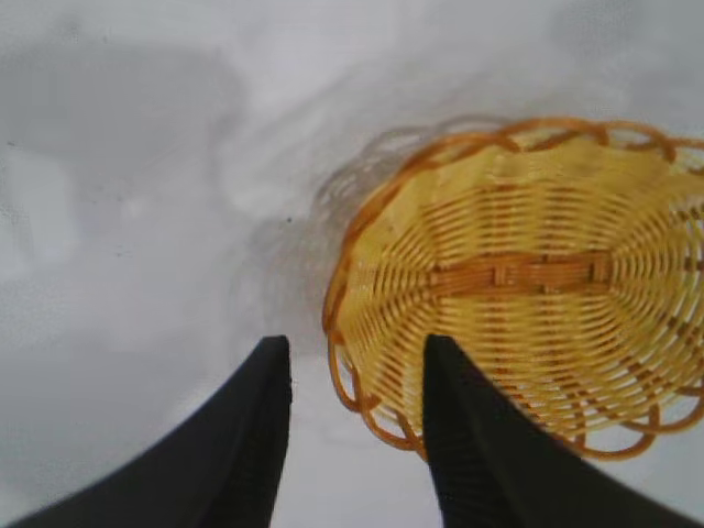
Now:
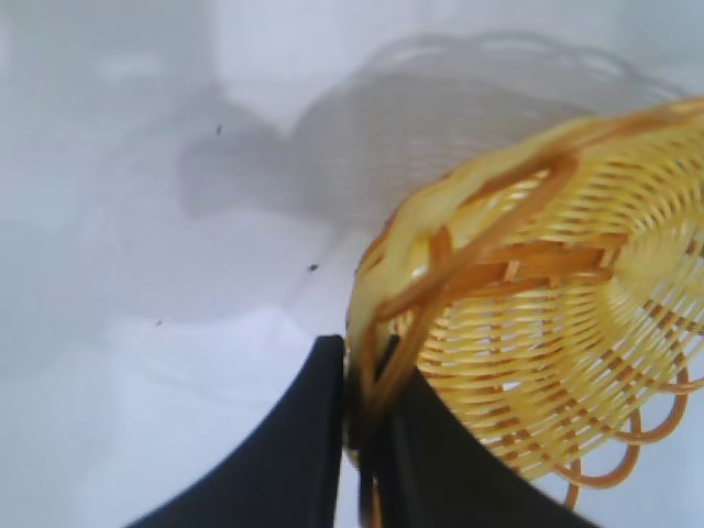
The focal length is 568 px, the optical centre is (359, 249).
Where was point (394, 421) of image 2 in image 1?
on the gripper
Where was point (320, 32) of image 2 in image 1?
[339, 100]
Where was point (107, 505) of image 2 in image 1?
out of view
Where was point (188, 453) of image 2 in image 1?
[355, 482]
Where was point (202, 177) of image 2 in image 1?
[289, 244]
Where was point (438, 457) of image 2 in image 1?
on the gripper
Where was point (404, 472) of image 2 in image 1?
on the gripper
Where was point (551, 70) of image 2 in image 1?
[536, 54]
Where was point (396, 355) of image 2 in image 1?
on the gripper
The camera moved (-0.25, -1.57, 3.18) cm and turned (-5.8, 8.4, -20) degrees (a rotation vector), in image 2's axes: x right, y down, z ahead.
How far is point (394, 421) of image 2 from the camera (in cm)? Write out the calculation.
In image 1: it moves with the camera, so can't triangulate
Estimated depth ≈ 9.3 cm
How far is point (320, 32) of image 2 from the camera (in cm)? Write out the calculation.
In image 1: (339, 100)
Lens distortion: small
Without the rotation = (339, 100) rotated by (5.8, -8.4, 20) degrees = (319, 24)
Disparity in y = 24 − 32 = -8 px, too small to triangulate
Estimated depth ≈ 17.3 cm
